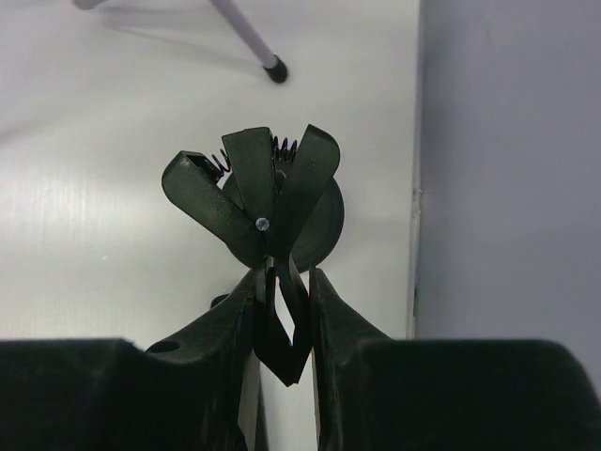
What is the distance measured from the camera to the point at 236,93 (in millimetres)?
363

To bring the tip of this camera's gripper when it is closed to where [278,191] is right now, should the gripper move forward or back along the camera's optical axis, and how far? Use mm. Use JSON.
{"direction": "back", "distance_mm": 27}

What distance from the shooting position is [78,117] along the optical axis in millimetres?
340

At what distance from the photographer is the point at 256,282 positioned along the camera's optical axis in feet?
0.379

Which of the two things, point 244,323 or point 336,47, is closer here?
point 244,323

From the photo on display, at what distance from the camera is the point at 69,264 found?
33.7cm

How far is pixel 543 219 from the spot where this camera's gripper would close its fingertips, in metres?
0.207

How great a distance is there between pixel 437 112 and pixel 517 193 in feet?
0.491

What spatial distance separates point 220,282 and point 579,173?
29.8cm

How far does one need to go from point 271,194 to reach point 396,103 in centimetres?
31.3

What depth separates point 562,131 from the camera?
9.55 inches

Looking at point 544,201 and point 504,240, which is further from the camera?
point 504,240

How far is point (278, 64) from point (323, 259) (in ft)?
0.617

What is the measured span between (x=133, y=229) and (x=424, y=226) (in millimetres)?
303

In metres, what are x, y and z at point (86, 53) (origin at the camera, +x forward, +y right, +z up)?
(0.342, -0.203, 0.164)

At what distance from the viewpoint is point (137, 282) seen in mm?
346

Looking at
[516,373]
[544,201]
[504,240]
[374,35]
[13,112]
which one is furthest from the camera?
[374,35]

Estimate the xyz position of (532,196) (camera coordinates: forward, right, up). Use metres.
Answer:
(0.266, 0.167, 0.022)

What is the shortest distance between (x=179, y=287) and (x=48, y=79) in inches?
8.99

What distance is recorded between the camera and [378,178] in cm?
38.3

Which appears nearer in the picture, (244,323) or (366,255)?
(244,323)

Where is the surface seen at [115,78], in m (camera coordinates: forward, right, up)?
(0.346, -0.177, 0.141)

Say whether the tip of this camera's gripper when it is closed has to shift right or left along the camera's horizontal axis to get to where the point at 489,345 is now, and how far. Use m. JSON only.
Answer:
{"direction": "right", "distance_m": 0.024}

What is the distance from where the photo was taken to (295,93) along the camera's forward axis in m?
0.371

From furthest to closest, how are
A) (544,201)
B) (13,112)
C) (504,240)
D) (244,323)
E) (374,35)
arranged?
(374,35), (13,112), (504,240), (544,201), (244,323)

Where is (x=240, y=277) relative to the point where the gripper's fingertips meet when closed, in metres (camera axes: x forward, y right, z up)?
(0.211, -0.055, -0.029)

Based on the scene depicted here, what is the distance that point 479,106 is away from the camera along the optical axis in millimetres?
331
